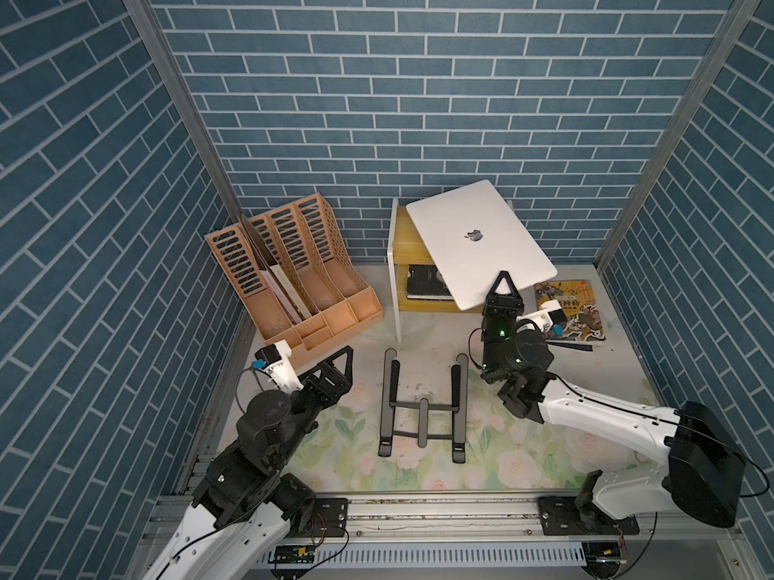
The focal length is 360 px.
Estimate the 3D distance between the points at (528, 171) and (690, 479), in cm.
81.9
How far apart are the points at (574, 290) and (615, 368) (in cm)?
26.6
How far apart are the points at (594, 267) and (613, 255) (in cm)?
6.7
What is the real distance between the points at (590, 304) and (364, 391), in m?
0.718
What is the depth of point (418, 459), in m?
0.831
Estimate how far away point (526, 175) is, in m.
1.009
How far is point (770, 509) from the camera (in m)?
0.676
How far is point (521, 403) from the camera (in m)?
0.584
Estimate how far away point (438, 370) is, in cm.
98.4
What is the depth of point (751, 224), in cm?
71.0
